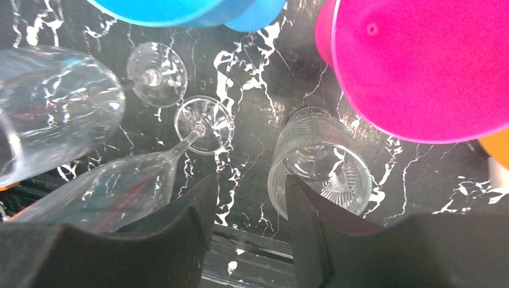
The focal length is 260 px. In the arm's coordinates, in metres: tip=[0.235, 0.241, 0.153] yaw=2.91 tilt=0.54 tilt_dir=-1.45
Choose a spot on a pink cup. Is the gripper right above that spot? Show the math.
Pink cup: pixel (451, 104)
Where the gripper would land: (271, 116)
Offset right in the picture ≈ 0.088 m
Offset up in the picture ≈ 0.050 m
Picture right, in the arm's axes = (cos(yaw), sin(yaw)) = (cos(2.91), sin(2.91)) = (-0.973, 0.230)
Picture up, in the arm's axes = (-sin(yaw), cos(yaw)) = (-0.230, -0.973)
Move = offset right * picture right + offset up * picture up = 0.088 * (-0.973, 0.230) + 0.050 * (-0.230, -0.973) = (-0.097, -0.028) m
Goal = tip + move = (0.235, 0.241) + (-0.097, -0.028) = (0.138, 0.213) m
Length of the move = sqrt((-0.097)^2 + (-0.028)^2) = 0.101 m
Lined up (within 0.02 m)? 0.101 >= 0.02, so no
